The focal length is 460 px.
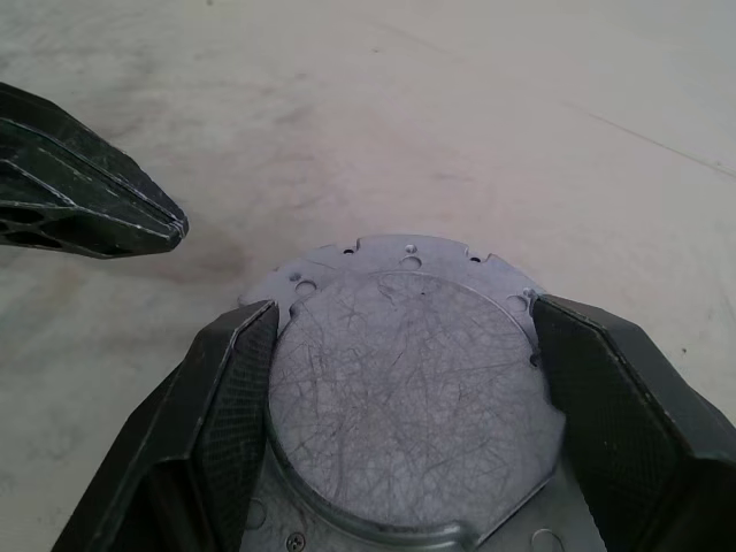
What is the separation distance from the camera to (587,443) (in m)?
0.08

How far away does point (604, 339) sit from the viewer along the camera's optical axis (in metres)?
0.07

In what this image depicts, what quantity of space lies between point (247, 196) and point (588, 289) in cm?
11.6

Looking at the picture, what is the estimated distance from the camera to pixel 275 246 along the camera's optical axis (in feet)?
0.48

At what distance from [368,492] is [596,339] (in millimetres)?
45

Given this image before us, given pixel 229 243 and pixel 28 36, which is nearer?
pixel 229 243

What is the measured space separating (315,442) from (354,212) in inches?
3.68

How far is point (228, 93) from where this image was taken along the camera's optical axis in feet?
0.65

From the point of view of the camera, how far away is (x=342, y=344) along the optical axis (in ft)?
0.32

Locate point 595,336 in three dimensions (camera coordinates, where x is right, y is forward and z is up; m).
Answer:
(0.038, 0.075, -0.010)

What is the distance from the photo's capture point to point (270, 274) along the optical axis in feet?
0.38

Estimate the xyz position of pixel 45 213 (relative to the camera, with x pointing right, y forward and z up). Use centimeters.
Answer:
(-6.6, 9.4, 1.3)

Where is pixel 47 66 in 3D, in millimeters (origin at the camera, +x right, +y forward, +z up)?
(-143, 205, 95)

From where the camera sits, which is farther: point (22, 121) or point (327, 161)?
point (327, 161)

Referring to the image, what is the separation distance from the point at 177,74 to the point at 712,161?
0.24 m

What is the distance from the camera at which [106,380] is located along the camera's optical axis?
0.12 m

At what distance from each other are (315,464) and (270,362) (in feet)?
0.08

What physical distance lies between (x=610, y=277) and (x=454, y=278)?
6.6 cm

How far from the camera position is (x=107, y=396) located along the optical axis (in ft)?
0.37

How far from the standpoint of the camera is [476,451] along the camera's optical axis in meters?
0.08

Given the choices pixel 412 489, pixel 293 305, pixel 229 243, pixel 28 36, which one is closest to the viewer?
pixel 412 489

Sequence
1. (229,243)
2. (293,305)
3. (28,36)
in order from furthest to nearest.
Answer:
(28,36), (229,243), (293,305)

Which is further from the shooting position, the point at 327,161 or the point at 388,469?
the point at 327,161
